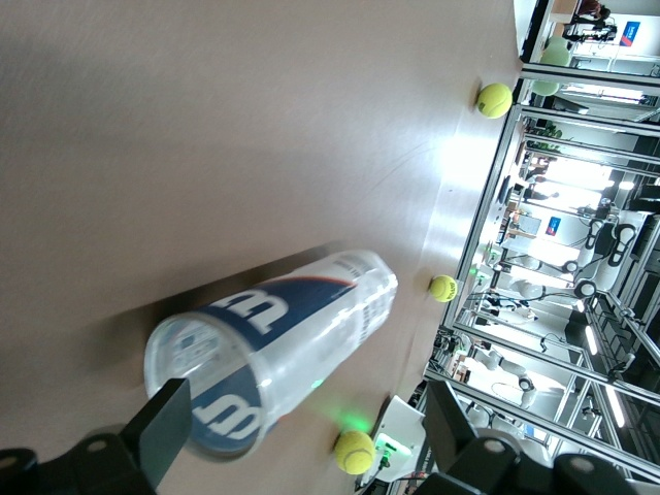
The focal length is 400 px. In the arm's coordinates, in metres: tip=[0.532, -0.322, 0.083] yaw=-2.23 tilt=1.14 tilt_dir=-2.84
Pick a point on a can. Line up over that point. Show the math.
Can: at (253, 351)
Going straight down, the gripper lands at: (169, 333)
Offset right in the picture ≈ 0.011 m
Offset up in the picture ≈ 0.001 m
Picture right, in the arm's axes = (cos(yaw), sin(yaw)) = (cos(-2.23), sin(-2.23)) = (-0.612, -0.790)
Picture up, in the arm's axes = (-sin(yaw), cos(yaw)) = (0.790, -0.612)
Move = offset right × picture right + offset up × picture up = 0.011 × (-0.612, -0.790) + 0.001 × (0.790, -0.612) = (-0.006, -0.009) m
New position = tip + move = (0.532, -0.322) + (-0.006, -0.009) = (0.526, -0.331) m
Length of the move = √((-0.006)² + (-0.009)²) = 0.011 m
Already lined up (within 0.02 m)? 0.011 < 0.02, so yes
